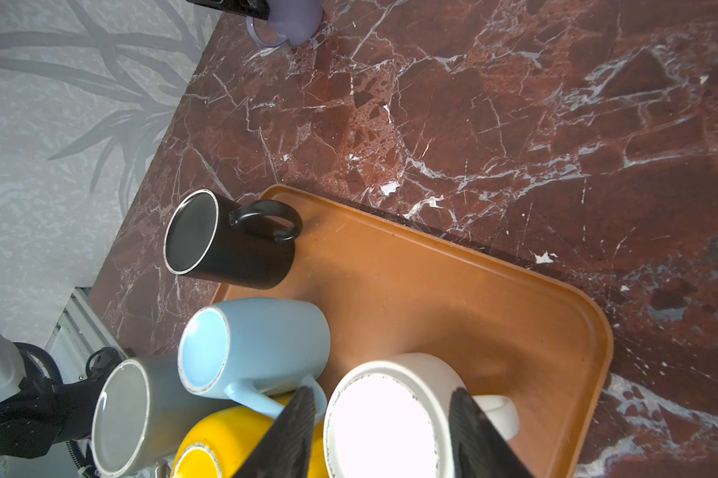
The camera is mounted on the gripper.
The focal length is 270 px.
Suppose wrapping paper unrolled sideways across the frame reached the black mug at column 224, row 241 first and the white mug at column 421, row 372 second. Which edge, left or right, did it start at? left
In a left-right mirrored copy of the photo, which side of the black mug at column 224, row 241 is the white mug at column 421, row 372 on, right or left? left
To measure how far the yellow mug at column 222, row 439 is from the gripper, holding the tape's zero end at the gripper, which way would the tape run as seen from the camera, left or right? left
Which half of the picture (right or left) would you mask so that the yellow mug at column 222, row 439 disappears? left
